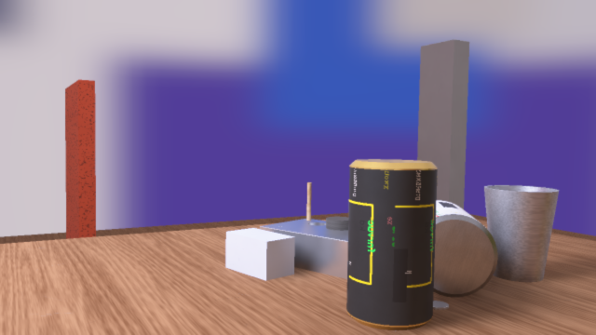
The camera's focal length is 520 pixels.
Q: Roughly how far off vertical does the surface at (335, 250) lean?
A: 0°
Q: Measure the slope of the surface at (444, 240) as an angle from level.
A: 90°
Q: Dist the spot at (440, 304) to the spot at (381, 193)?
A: 128mm
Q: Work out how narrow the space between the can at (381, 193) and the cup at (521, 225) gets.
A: 135mm
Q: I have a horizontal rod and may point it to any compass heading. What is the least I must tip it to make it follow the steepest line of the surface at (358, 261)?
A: 90°
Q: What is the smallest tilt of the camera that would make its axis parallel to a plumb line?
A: 87°
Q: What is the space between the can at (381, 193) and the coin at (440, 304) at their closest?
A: 11mm
